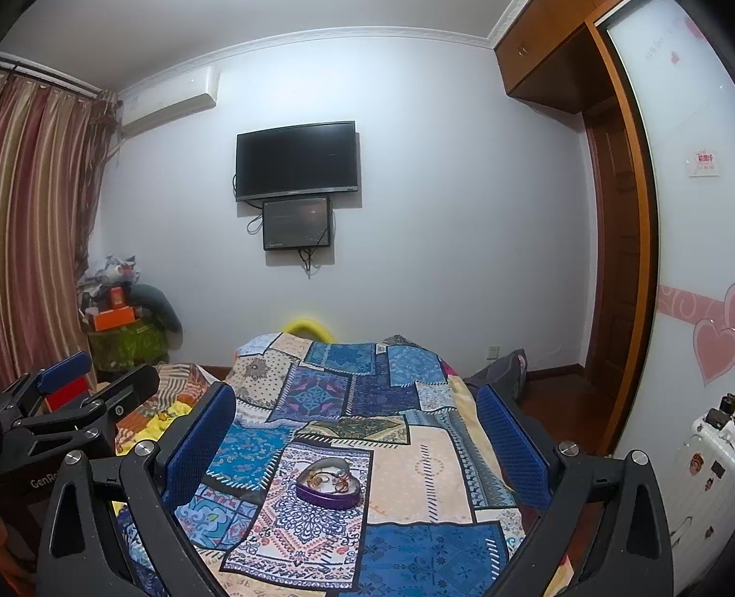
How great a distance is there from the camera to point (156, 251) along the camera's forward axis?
1652mm

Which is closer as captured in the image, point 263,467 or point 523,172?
point 263,467

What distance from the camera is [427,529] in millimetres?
313

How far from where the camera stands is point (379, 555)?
257 millimetres

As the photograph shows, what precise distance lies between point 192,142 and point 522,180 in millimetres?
2214

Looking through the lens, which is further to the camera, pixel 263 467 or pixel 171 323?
pixel 171 323

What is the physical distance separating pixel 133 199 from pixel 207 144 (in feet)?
2.417

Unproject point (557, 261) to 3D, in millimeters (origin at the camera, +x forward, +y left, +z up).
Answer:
(1716, -1315, 262)

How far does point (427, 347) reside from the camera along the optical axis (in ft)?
5.934

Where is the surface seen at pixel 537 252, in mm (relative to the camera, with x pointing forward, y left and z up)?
(1706, -1127, 307)

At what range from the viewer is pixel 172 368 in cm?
114.3

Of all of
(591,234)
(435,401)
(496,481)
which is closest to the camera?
(496,481)

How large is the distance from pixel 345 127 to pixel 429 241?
83.3 cm

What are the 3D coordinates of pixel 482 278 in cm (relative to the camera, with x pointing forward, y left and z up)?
(173.2, -71.7, 12.7)

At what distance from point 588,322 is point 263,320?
2328mm

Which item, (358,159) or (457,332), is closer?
(358,159)

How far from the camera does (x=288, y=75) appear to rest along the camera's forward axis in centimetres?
147.4

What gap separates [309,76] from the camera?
1.481m

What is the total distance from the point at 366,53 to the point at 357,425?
209.3cm

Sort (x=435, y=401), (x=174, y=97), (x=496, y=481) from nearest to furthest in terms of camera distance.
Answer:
(x=496, y=481), (x=435, y=401), (x=174, y=97)

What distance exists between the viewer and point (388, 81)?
4.916ft

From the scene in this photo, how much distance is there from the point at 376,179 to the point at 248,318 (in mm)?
1155

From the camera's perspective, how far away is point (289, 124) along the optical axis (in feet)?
5.062
